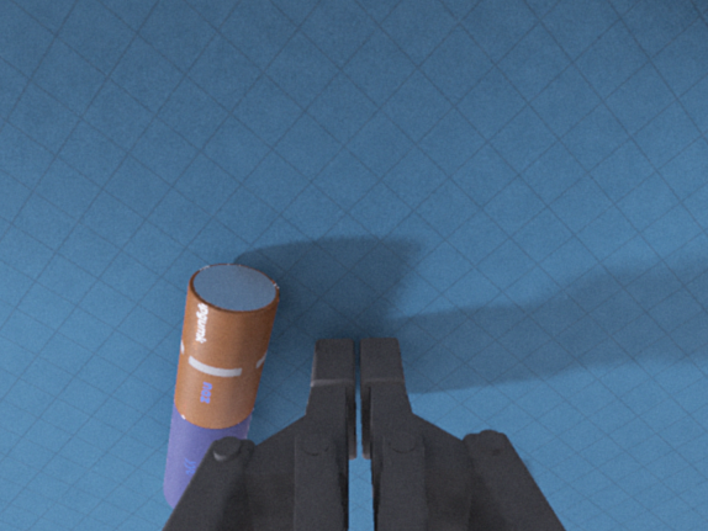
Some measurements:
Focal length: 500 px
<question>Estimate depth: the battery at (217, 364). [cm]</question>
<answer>10.1 centimeters</answer>
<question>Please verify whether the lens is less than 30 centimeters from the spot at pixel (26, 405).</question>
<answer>yes</answer>
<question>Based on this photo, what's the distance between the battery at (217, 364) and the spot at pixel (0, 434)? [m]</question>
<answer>0.081 meters</answer>
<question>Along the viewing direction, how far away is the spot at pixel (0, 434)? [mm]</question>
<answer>136 millimeters</answer>
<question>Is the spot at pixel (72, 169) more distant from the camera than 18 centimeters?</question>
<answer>no</answer>
